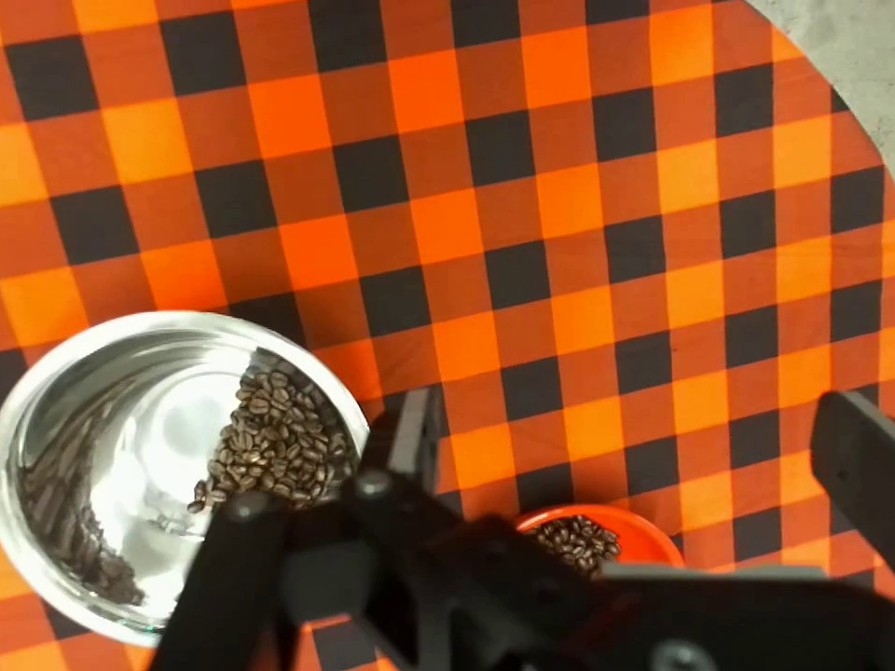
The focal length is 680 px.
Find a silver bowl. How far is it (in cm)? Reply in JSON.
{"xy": [117, 406], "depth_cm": 41.0}
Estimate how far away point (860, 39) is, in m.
1.16
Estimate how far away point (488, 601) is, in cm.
8.4
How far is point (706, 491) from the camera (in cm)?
50.5
